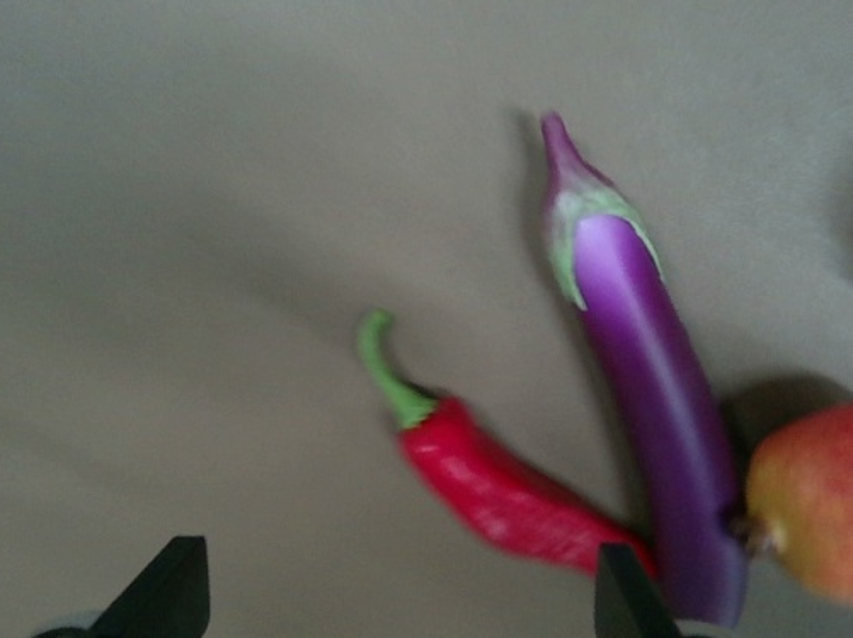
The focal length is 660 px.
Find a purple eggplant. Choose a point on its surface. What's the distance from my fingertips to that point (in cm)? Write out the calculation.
Where the fingertips would meet: pixel (403, 579), depth ≈ 16.4 cm
Purple eggplant: pixel (603, 256), depth ≈ 24.5 cm
Ahead = object depth - fingertip depth = 24.5 - 16.4 = 8.1 cm
Right of the fingertips ≈ 6.9 cm
Down from the fingertips ≈ -9.0 cm
Total distance = sqrt(ahead^2 + right^2 + down^2) = sqrt(8.1^2 + 6.9^2 + (-9.0)^2) = 13.9 cm
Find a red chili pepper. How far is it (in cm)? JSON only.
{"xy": [501, 497], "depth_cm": 29.3}
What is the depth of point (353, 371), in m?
0.30
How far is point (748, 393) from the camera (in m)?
0.29
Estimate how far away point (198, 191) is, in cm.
28.1
